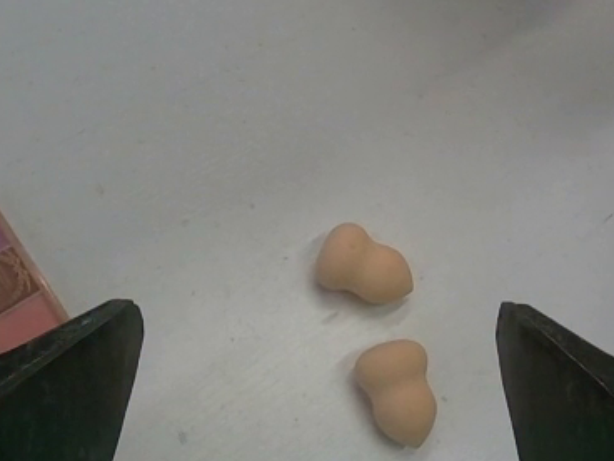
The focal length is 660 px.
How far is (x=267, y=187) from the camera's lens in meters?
0.405

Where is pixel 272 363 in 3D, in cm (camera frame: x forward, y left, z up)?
(36.3, 1.9, -7.3)

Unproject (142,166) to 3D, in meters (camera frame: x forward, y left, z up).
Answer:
(0.402, 0.099, 0.039)

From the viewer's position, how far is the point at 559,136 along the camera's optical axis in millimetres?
445

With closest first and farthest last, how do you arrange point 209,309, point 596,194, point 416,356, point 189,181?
point 416,356
point 209,309
point 189,181
point 596,194

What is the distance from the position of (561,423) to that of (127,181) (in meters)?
0.333

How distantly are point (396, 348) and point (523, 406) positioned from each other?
217mm

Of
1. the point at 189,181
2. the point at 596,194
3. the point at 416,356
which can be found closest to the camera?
the point at 416,356

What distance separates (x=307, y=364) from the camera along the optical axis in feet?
1.195

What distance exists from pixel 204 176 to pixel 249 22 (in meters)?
0.122

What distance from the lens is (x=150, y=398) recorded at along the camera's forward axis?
348 millimetres

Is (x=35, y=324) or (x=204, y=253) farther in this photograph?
(x=204, y=253)

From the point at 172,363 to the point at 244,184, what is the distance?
0.379ft

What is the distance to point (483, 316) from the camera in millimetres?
387

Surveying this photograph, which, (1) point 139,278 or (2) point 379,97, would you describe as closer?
(1) point 139,278

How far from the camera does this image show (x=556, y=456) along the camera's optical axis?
0.107m

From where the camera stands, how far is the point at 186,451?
340 millimetres

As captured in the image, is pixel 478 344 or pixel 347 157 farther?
pixel 347 157

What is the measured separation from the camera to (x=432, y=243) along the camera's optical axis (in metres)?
0.403

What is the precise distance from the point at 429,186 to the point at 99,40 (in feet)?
0.768

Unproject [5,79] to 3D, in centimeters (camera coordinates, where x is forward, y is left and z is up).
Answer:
(41.4, 18.6, 9.3)

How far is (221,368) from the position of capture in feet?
1.176

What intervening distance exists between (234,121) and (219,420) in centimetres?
18.5
